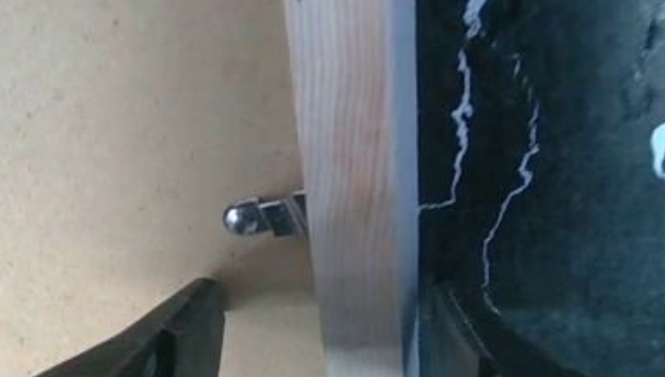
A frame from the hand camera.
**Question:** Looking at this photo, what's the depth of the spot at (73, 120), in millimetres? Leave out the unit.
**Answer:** 143

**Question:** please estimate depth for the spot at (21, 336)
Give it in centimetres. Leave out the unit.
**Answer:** 17.9

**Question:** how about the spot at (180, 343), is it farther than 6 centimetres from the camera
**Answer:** Yes

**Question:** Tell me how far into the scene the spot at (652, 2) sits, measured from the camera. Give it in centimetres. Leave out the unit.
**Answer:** 11.1

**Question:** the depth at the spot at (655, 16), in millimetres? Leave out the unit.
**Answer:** 112

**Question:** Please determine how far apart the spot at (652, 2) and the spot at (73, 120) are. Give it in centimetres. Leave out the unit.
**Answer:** 10.3

